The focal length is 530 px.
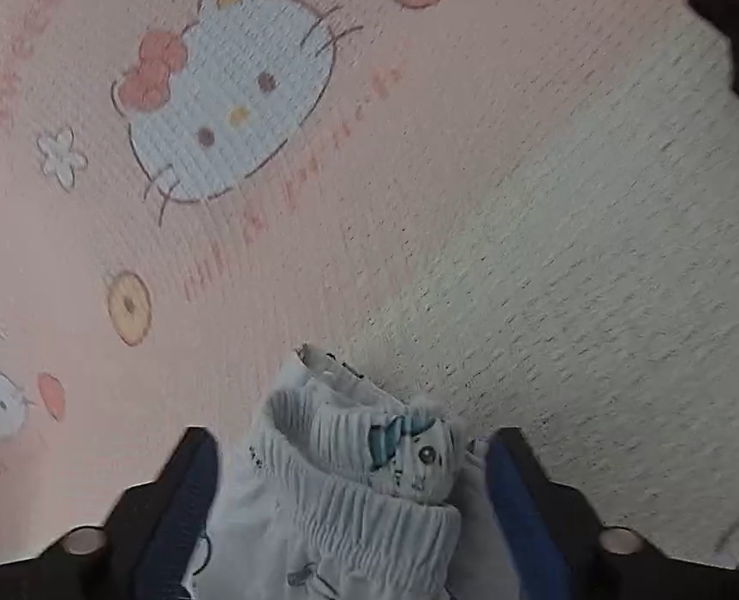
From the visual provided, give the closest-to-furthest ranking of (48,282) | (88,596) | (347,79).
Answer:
1. (88,596)
2. (347,79)
3. (48,282)

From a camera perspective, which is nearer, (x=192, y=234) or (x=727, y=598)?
(x=727, y=598)

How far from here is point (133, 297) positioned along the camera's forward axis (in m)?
0.415

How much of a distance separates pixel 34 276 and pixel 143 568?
49.3cm

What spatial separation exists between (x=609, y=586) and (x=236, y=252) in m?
0.288

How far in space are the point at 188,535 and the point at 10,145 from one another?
0.457m

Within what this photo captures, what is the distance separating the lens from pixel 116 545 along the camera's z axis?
0.074 m

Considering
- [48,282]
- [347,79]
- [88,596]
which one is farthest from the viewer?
[48,282]

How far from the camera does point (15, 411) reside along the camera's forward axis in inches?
21.78

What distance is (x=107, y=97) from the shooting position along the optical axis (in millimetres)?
374

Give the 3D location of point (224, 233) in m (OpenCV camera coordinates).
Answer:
(-0.096, -0.044, 0.342)

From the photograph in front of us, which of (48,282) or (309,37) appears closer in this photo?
(309,37)

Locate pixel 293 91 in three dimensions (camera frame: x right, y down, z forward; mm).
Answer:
(-50, -139, 330)

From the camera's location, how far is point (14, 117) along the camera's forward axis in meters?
0.377

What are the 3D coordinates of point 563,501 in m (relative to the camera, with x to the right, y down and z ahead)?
(0.036, 0.037, 0.088)

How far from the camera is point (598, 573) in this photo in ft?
0.233

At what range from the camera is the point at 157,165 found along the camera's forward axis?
0.383 m

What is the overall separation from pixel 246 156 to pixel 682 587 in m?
0.344

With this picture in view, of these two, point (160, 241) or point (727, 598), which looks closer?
point (727, 598)

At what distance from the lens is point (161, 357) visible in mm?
346

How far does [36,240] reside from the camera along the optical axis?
1.434ft

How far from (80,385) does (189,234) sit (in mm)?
239

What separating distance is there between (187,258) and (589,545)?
344 millimetres
